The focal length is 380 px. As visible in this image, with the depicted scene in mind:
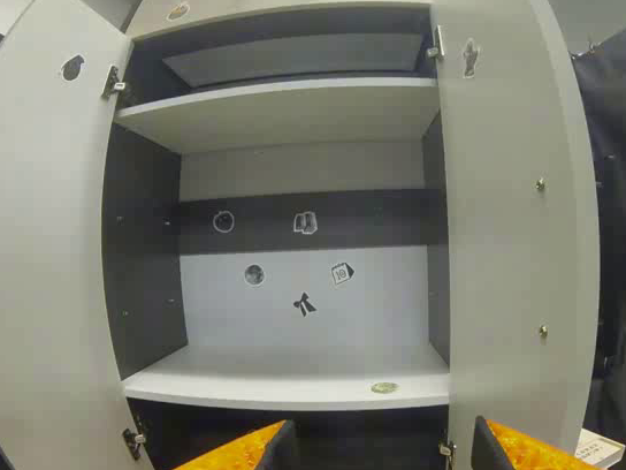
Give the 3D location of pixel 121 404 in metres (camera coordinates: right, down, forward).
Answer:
(-0.279, 0.247, 0.403)

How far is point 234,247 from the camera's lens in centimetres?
71.4

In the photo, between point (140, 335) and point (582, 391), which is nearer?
point (582, 391)

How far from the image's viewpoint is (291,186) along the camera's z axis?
71.1cm

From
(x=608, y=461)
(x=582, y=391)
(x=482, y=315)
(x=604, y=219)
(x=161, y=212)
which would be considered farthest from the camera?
(x=604, y=219)

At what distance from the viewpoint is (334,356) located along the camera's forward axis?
1.871 feet

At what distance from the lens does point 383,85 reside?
0.429 meters

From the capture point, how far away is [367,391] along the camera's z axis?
39.4cm

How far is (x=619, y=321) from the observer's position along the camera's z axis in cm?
71.5

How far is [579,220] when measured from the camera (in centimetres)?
13.2

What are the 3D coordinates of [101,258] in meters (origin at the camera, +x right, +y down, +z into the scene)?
(-0.296, 0.028, 0.447)

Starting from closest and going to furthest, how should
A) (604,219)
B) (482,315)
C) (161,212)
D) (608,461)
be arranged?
(482,315) → (608,461) → (161,212) → (604,219)

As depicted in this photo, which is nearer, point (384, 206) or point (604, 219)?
point (384, 206)

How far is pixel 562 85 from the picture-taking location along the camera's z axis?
0.138m

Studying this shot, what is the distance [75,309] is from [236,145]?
1.523 feet

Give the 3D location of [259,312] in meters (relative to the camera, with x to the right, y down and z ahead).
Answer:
(-0.109, 0.170, 0.702)

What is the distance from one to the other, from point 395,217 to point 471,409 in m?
0.465

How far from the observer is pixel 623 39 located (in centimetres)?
65.3

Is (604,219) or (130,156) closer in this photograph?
(130,156)

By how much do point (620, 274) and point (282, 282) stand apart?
891 millimetres

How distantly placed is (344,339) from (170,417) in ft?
1.223

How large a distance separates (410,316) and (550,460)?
60.8 centimetres

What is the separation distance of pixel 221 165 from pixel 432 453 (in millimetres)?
719
